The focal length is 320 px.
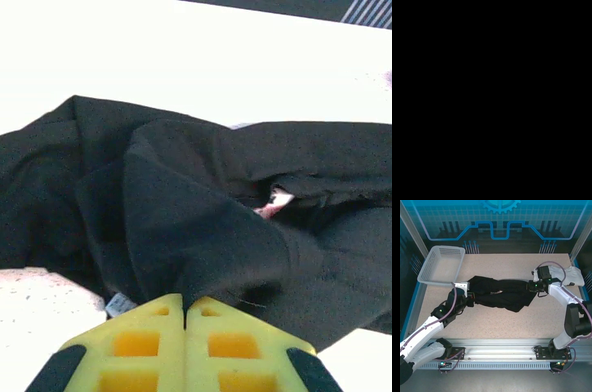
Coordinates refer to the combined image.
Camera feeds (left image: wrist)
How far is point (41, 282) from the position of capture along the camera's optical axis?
0.833ft

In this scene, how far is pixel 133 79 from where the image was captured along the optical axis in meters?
0.397

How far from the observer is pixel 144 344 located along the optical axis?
72 millimetres

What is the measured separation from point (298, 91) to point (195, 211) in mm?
396

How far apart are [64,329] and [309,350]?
0.755ft

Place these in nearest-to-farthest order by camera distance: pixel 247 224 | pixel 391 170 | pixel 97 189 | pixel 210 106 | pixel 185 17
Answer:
1. pixel 247 224
2. pixel 97 189
3. pixel 391 170
4. pixel 210 106
5. pixel 185 17

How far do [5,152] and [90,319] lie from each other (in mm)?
165

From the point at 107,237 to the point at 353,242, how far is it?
0.682ft

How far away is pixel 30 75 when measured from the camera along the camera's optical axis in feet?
1.161

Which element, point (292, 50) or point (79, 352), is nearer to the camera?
point (79, 352)

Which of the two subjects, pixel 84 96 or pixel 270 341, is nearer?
pixel 270 341

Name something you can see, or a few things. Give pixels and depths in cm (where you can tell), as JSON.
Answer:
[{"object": "pale label", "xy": [276, 201], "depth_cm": 30.9}, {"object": "t-shirt", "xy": [214, 229]}]

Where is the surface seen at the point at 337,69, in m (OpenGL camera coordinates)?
(0.237, 0.211, -0.539)

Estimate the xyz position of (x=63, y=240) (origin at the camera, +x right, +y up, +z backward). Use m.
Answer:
(-0.109, -0.036, -0.255)

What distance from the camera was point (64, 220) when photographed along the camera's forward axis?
0.261m

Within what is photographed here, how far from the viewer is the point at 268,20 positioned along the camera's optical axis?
0.557m

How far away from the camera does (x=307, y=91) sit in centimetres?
48.6

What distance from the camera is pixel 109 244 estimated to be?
24.2cm
